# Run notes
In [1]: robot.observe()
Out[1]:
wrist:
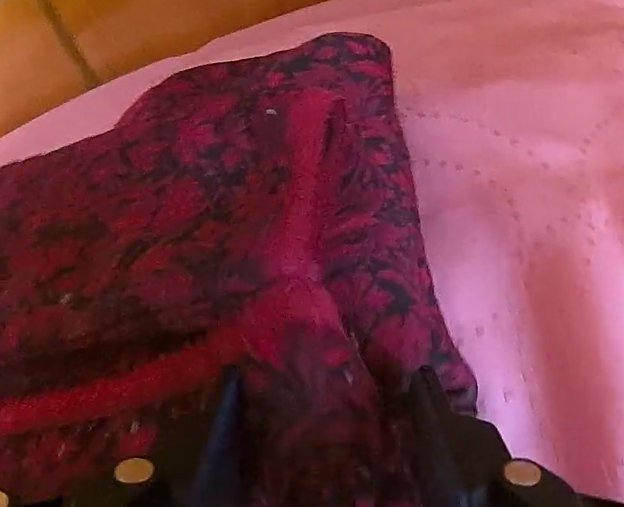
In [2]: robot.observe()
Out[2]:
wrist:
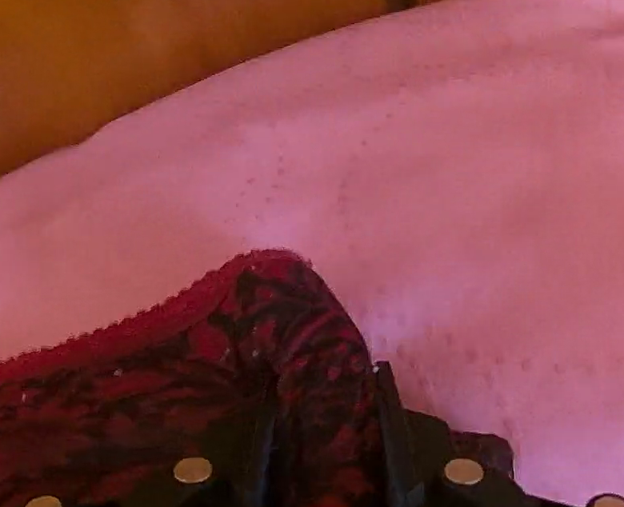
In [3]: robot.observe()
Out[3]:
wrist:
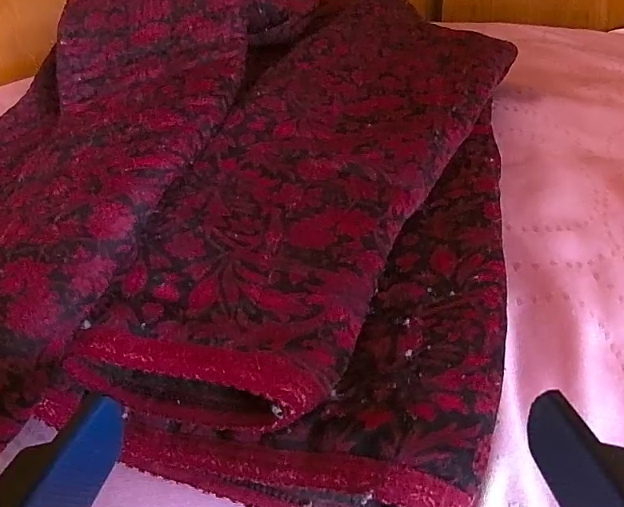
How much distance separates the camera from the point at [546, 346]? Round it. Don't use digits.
Eighteen centimetres
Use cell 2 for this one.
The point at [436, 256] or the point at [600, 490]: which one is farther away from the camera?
The point at [436, 256]
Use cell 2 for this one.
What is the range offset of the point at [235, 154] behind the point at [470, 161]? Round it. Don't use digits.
Four centimetres
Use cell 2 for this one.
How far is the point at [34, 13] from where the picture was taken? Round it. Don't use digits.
Twenty-five centimetres
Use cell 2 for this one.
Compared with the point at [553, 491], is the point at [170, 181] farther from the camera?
Yes
